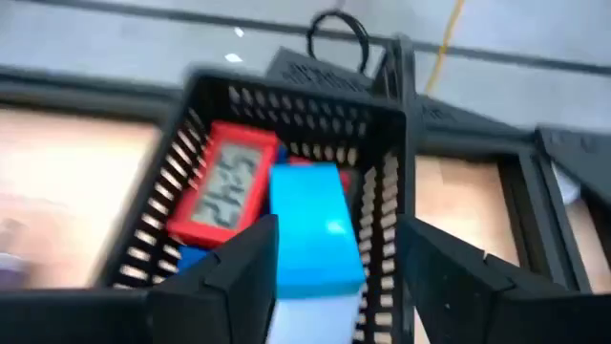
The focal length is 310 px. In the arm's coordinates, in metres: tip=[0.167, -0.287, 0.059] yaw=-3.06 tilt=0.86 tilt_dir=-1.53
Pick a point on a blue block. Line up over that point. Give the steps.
Blue block: pixel (319, 257)
Going straight down, the gripper lands at: (326, 253)
Offset right in the picture ≈ -0.003 m
Offset up in the picture ≈ -0.002 m
Picture right, in the arm's axes = (cos(yaw), sin(yaw)) = (cos(-3.06), sin(-3.06)) = (-0.997, -0.082)
Picture up, in the arm's axes = (-sin(yaw), cos(yaw)) = (0.082, -0.997)
Move = offset right · picture right + offset up · picture up = -0.003 · (-0.997, -0.082) + (-0.002) · (0.082, -0.997) = (0.003, 0.002) m
Goal = tip + move = (0.167, -0.287) + (0.003, 0.002) = (0.170, -0.285) m
Distance to move = √(0.003² + 0.002²) = 0.004 m
Lined up to begin with (within 0.02 m)? 0.004 < 0.02, so yes
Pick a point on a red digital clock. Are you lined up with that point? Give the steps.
Red digital clock: pixel (220, 206)
Going straight down, the gripper lands at: (326, 253)
Offset right in the picture ≈ -0.050 m
Offset up in the picture ≈ 0.021 m
Picture right, in the arm's axes = (cos(yaw), sin(yaw)) = (cos(-3.06), sin(-3.06)) = (-0.997, -0.082)
Picture up, in the arm's axes = (-sin(yaw), cos(yaw)) = (0.082, -0.997)
Move = offset right · picture right + offset up · picture up = -0.050 · (-0.997, -0.082) + 0.021 · (0.082, -0.997) = (0.052, -0.017) m
Goal = tip + move = (0.167, -0.287) + (0.052, -0.017) = (0.219, -0.304) m
Distance to move = √(0.052² + (-0.017)²) = 0.055 m
Lined up (within 0.02 m)? 0.055 ≥ 0.02, so no
